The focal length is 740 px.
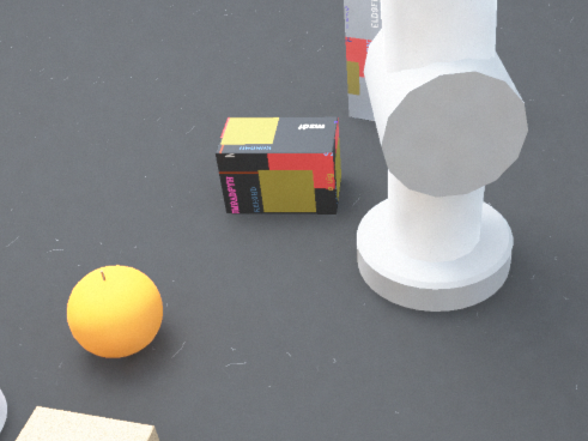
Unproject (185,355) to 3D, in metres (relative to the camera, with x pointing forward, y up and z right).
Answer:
(0.635, -0.116, -0.094)

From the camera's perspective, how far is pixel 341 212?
77.1 centimetres

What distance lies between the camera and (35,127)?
3.172 ft

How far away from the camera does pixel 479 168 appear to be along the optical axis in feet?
1.856

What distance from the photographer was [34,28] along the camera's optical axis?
1221mm

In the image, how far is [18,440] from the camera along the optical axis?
0.511m

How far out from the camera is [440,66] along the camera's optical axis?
1.723ft

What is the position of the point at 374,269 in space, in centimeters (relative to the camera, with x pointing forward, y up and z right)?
(65.4, -4.3, 7.1)

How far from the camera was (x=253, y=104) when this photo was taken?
963 millimetres

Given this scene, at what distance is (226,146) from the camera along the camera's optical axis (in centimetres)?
74.6

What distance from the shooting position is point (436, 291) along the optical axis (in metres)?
0.629

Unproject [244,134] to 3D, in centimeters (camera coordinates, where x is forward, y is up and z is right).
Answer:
(76.1, 8.7, -5.0)
